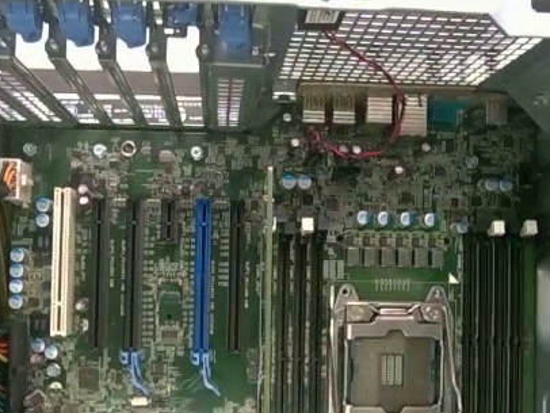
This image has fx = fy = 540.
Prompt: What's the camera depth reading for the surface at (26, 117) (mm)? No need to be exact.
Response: The surface at (26, 117) sits about 297mm away.

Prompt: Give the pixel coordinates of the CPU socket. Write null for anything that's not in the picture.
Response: (393, 368)

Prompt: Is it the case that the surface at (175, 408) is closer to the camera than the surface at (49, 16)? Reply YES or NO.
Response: NO

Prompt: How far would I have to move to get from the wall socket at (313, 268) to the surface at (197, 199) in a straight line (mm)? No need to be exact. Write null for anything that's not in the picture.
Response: null

